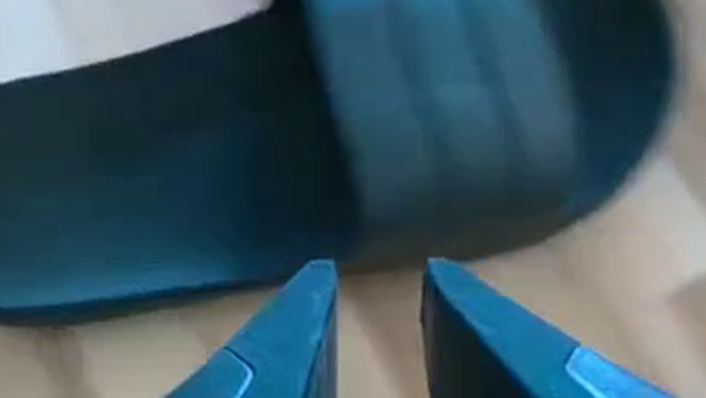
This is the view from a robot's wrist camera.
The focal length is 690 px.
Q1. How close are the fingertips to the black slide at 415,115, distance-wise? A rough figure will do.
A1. 9 centimetres, roughly.

